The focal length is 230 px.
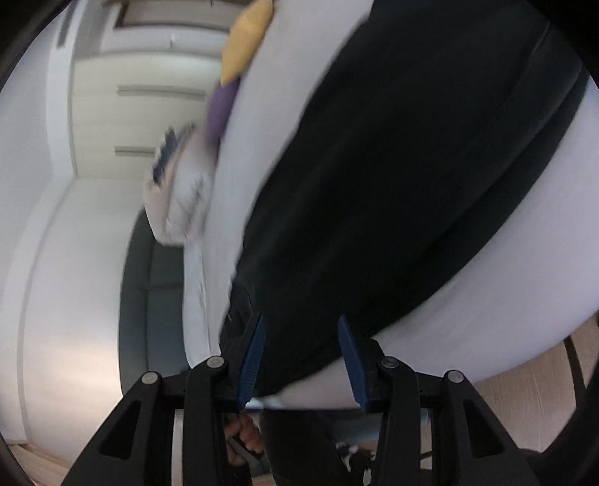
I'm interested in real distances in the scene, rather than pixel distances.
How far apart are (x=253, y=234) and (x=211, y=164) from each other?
0.977 meters

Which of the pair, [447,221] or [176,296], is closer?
[447,221]

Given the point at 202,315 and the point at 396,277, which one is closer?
the point at 396,277

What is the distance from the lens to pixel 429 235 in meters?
0.117

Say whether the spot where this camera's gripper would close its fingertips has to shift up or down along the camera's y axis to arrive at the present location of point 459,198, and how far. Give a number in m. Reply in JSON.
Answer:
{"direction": "up", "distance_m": 0.067}

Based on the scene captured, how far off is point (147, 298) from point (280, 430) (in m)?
1.572

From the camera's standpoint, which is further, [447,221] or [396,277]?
[396,277]

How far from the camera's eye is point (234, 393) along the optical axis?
68 mm

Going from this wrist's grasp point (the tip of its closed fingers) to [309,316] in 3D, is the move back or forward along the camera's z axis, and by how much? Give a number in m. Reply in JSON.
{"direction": "forward", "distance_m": 0.094}

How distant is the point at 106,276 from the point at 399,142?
236.1 centimetres

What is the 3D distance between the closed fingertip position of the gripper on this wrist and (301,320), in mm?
110

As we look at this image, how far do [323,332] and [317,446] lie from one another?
37.5 cm

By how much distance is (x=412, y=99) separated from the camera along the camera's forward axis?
4.47 inches

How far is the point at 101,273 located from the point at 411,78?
243.4cm

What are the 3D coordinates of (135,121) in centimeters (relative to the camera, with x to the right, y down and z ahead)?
(-188.5, -155.9, 181.5)

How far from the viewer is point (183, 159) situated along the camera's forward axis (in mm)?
1102

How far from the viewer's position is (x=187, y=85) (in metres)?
1.747

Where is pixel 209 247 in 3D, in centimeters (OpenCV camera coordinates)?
(-40.4, -3.7, 99.9)

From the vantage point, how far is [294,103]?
0.293m

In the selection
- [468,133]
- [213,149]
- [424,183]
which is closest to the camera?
[468,133]

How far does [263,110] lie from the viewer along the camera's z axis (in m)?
0.435

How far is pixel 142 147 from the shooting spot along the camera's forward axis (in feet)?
7.010

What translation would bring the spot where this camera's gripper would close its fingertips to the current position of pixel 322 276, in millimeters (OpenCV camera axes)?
(22, -18, 75)

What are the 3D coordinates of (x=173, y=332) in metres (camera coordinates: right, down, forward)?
(-0.905, 0.569, 1.437)

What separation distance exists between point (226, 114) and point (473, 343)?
3.980 feet

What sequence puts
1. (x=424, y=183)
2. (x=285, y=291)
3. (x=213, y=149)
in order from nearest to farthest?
1. (x=424, y=183)
2. (x=285, y=291)
3. (x=213, y=149)

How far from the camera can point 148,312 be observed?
144.0 cm
